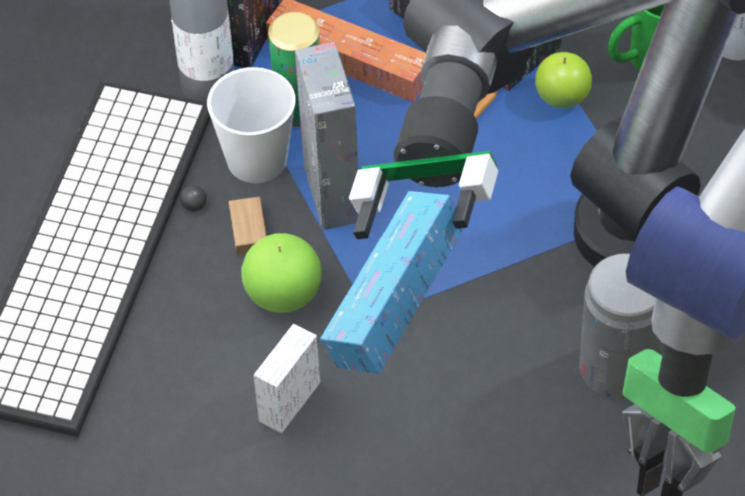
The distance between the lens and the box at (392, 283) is 2.1 metres.
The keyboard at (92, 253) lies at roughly 2.5 metres from the camera.
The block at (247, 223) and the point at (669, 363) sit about 0.6 metres from each other.
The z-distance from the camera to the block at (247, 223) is 2.5 metres.
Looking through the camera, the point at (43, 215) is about 2.5 metres away.
